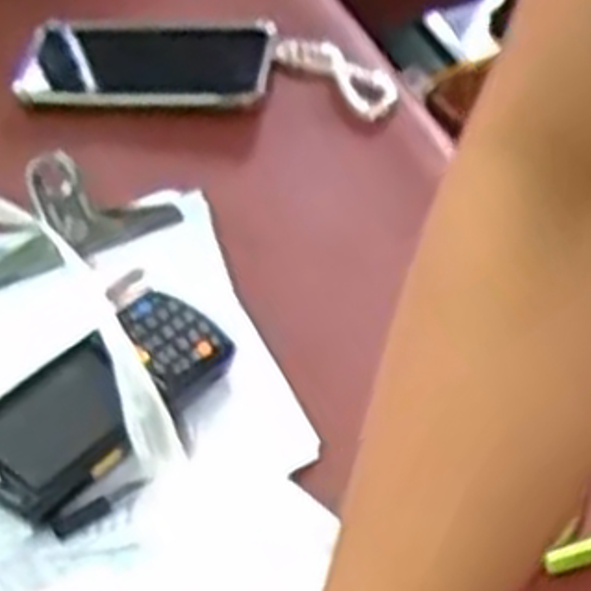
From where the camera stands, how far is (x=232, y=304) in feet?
2.585

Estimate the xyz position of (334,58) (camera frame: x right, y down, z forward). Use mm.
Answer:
(26, -156, 900)

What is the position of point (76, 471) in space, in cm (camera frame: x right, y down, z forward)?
(-10.7, 8.7, 67.7)

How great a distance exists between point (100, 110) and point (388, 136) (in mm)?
186

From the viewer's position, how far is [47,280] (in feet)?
2.610

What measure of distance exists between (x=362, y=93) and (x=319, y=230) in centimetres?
10.5

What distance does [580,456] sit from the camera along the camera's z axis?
0.421 m

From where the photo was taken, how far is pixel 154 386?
2.295ft

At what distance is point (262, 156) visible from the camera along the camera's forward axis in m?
0.865

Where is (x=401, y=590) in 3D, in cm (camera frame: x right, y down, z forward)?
(3.3, 9.3, 42.4)

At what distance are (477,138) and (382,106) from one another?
1.602 ft

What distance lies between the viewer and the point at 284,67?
0.916 m

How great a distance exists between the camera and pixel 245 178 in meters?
0.852

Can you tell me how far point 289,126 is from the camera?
881 millimetres

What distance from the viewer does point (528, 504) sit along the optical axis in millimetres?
422
